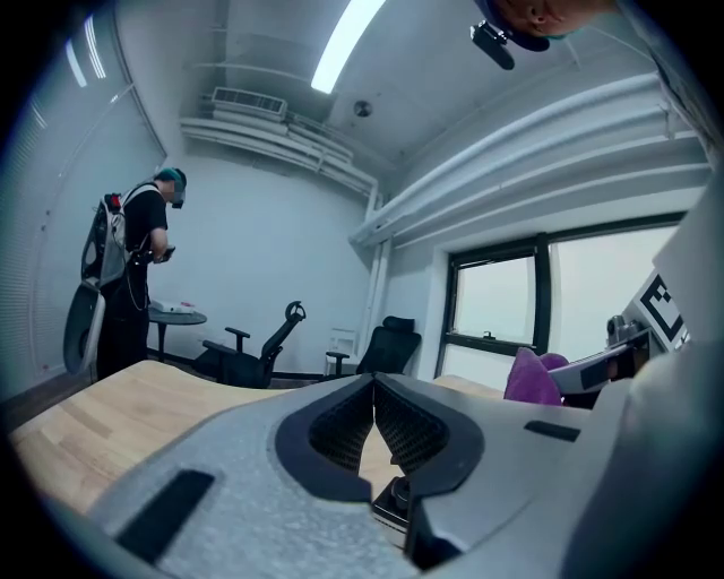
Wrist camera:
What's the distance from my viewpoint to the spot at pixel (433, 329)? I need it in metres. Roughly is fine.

approximately 1.6 m

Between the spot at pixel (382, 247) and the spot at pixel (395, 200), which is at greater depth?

the spot at pixel (382, 247)

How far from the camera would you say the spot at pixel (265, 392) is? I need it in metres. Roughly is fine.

approximately 0.4 m

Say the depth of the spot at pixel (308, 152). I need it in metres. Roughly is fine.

approximately 1.7 m

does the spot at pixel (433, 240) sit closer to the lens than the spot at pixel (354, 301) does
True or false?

true

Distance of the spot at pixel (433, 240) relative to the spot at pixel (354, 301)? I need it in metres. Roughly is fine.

approximately 1.3 m

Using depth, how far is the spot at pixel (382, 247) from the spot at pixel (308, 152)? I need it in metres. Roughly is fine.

approximately 1.5 m

